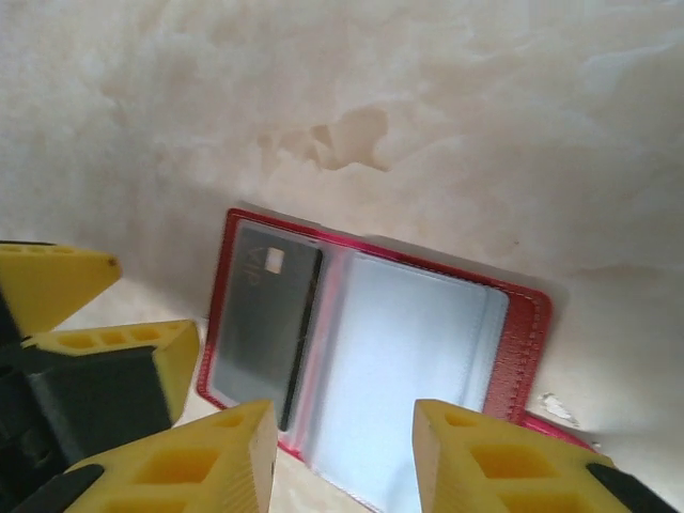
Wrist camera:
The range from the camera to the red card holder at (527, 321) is 5.4 inches.
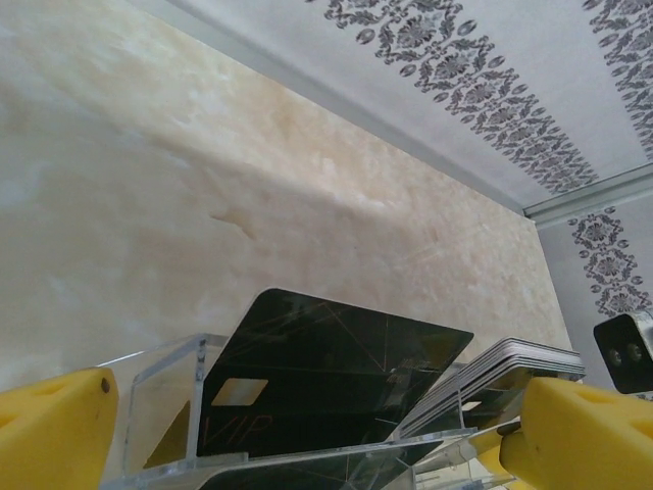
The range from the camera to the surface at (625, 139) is 20.6 inches.
